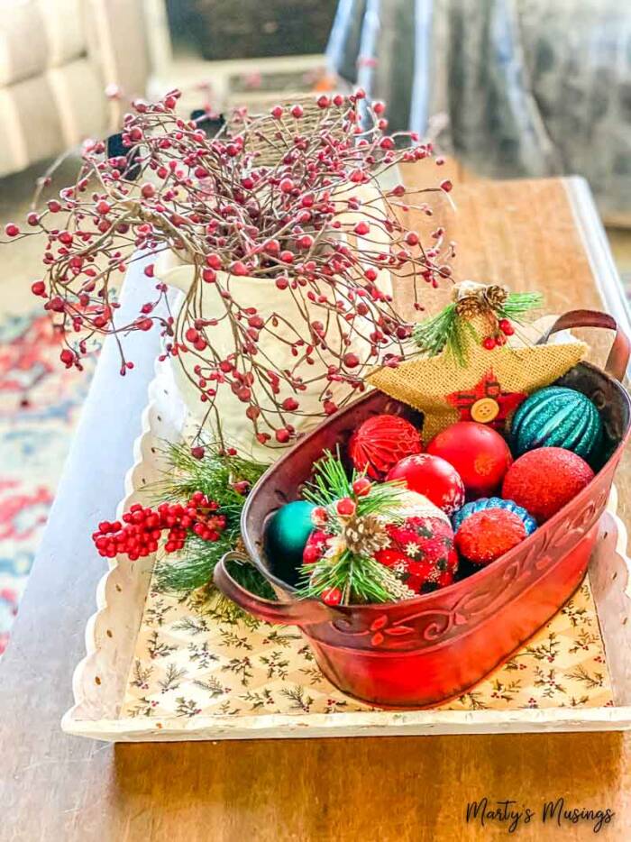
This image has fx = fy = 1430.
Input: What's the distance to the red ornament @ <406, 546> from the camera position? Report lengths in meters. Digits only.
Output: 0.952
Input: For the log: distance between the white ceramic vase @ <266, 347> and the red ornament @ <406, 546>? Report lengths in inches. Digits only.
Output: 10.2
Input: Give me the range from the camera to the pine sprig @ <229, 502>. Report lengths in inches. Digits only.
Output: 44.7
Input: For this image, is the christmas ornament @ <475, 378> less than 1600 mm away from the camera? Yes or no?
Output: yes
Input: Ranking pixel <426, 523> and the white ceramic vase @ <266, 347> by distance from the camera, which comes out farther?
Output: white ceramic vase @ <266, 347>
